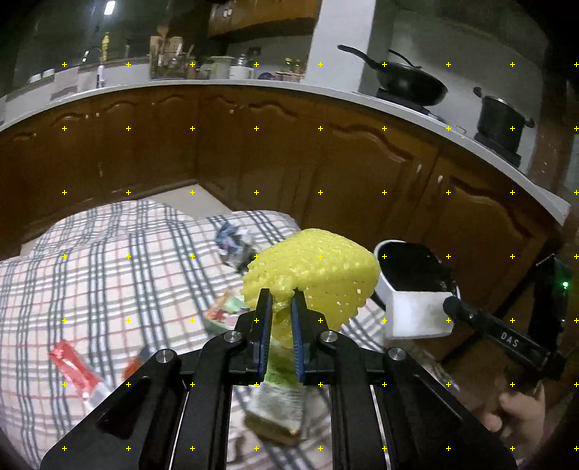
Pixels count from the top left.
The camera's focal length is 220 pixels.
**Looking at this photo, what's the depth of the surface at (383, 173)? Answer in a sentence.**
From the lens, the surface at (383, 173) is about 63.2 centimeters away.

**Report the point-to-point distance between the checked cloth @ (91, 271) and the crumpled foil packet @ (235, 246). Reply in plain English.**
Straight-line distance, the checked cloth @ (91, 271) to the crumpled foil packet @ (235, 246): 24.2 centimeters.

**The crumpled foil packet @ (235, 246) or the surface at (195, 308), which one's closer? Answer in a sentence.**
Comparing the surface at (195, 308) with the crumpled foil packet @ (235, 246), the nearer to the camera is the surface at (195, 308).

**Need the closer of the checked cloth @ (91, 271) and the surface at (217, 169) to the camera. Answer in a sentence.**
Of the checked cloth @ (91, 271) and the surface at (217, 169), the camera is closer to the checked cloth @ (91, 271).

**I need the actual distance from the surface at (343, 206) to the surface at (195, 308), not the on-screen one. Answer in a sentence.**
Measured point to point, the surface at (343, 206) and the surface at (195, 308) are 66.1 centimeters apart.

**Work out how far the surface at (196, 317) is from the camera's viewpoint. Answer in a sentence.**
The picture puts the surface at (196, 317) at a depth of 25.3 centimeters.

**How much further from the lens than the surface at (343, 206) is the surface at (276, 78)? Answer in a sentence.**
The extra depth of the surface at (276, 78) over the surface at (343, 206) is 36.9 centimeters.

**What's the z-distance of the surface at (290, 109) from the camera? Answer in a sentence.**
In this image, the depth of the surface at (290, 109) is roughly 78.5 centimeters.

